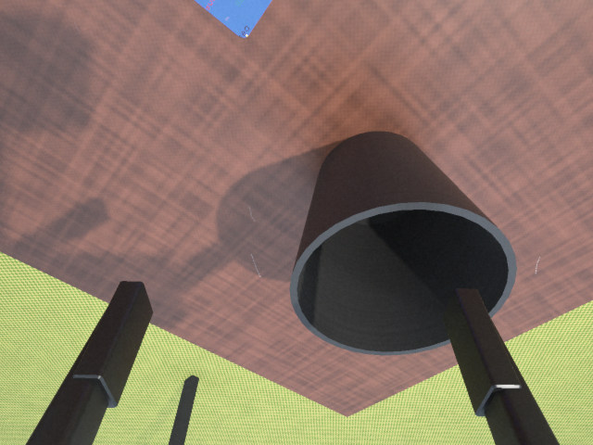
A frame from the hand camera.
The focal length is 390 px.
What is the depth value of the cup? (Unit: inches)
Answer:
8.6
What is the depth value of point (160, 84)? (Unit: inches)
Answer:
7.5
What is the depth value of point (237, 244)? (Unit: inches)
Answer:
10.0
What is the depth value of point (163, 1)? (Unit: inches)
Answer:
6.7
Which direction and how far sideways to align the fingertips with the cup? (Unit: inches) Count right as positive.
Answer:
2.1
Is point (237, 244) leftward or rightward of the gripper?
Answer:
left
